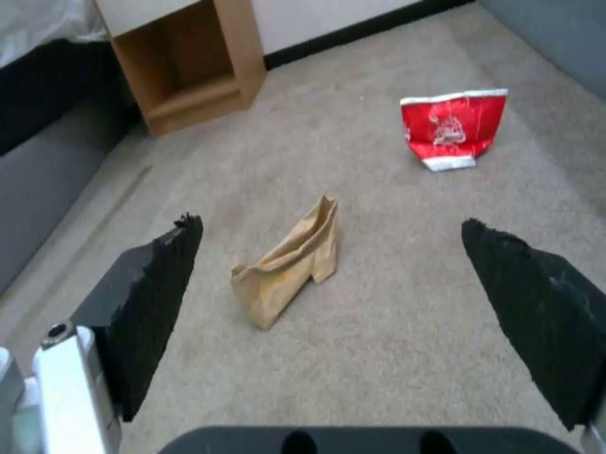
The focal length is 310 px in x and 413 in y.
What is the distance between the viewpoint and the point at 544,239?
39.0 centimetres

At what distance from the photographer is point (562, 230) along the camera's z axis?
1.285ft

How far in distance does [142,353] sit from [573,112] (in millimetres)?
712

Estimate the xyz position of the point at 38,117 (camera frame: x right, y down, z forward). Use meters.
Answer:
(-0.739, -0.230, 0.847)

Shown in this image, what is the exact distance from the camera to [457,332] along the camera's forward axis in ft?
1.135

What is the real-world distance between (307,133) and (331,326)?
49.0cm

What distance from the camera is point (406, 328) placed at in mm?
366

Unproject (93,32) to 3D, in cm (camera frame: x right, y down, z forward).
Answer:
(-69.4, -48.2, 100.2)

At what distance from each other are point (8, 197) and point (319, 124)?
78.1 centimetres

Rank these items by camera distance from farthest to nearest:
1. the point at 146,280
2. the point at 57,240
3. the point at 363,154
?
the point at 57,240
the point at 363,154
the point at 146,280

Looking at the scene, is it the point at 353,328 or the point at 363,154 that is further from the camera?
the point at 363,154

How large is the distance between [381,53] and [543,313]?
3.524ft

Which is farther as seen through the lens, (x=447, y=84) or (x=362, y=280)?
(x=447, y=84)

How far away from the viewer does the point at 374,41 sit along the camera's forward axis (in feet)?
3.744

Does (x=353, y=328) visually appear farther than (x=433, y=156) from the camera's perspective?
No

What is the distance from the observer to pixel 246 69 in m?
1.090

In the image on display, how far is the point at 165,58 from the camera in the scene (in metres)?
1.258

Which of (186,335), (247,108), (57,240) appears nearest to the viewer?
(186,335)

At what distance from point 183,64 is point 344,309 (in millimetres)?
1252

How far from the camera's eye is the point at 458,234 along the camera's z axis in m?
0.437

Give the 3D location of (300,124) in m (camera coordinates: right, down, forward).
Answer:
(-0.013, -0.214, 0.851)

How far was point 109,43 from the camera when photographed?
111.2cm

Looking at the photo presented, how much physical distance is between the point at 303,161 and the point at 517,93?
1.498 ft
